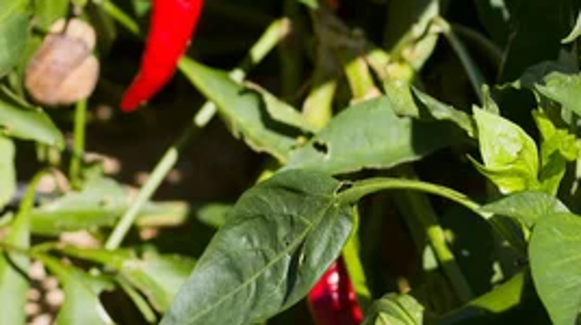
- I'd like the distance from the camera to the plant stem at (191, 131).
- I'd say 89.2 cm.
